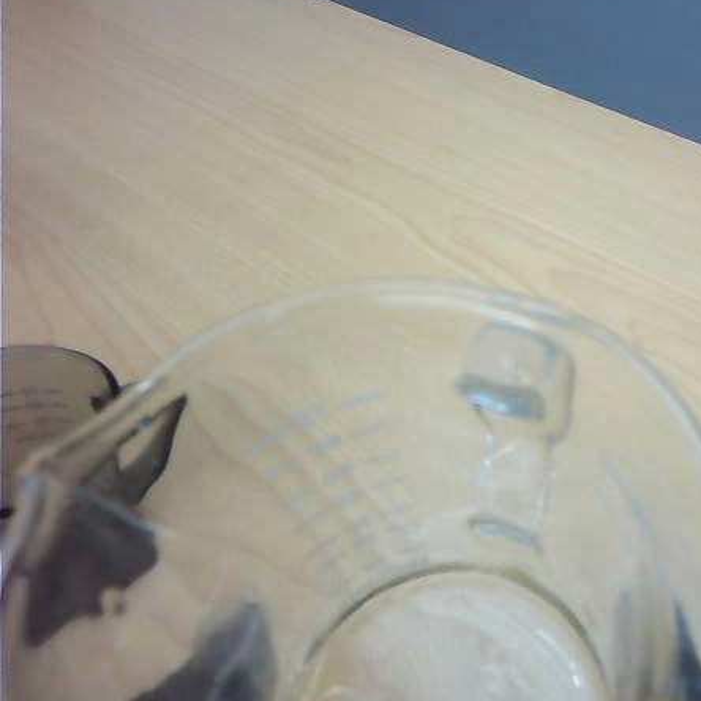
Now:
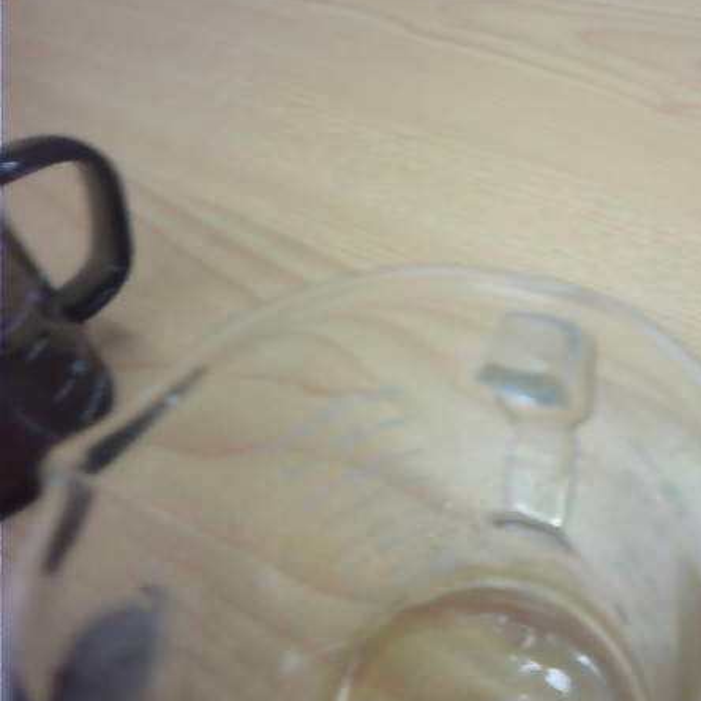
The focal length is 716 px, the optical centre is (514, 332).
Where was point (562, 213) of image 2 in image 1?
[502, 451]
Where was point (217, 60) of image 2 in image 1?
[267, 240]
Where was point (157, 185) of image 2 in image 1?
[208, 363]
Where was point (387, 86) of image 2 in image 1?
[396, 296]
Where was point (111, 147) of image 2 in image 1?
[175, 316]
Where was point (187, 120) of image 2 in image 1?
[237, 300]
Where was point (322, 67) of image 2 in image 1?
[349, 265]
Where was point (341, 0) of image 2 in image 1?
[374, 194]
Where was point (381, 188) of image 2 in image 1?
[375, 400]
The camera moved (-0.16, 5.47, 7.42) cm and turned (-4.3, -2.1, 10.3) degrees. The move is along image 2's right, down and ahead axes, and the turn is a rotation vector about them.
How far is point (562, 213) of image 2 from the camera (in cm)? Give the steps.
In image 1: (502, 451)
Lens distortion: small
With the camera's turn undone = (502, 451) rotated by (4.3, 2.1, -10.3) degrees = (545, 395)
Parallax in y = 395 - 213 = 182 px
Pixels from centre = 395 - 332 = 63 px
Depth = (focal length * move down - pixels from centre * move ahead) / parallax = (716 * 5.47 - 63 * 7.42) / 182 = (3916.52 - 467.46) / 182 = 3449.06 / 182 = 19.0 cm
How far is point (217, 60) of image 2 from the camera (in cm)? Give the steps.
In image 1: (267, 240)
Lens distortion: small
With the camera's turn undone = (267, 240) rotated by (4.3, 2.1, -10.3) degrees = (276, 230)
Parallax in y = 230 - 60 = 170 px
Pixels from centre = 230 - 332 = -102 px
Depth = (focal length * move down - pixels from centre * move ahead) / parallax = (716 * 5.47 - (-102) * 7.42) / 170 = (3916.52 - (-756.84)) / 170 = 4673.36 / 170 = 27.5 cm
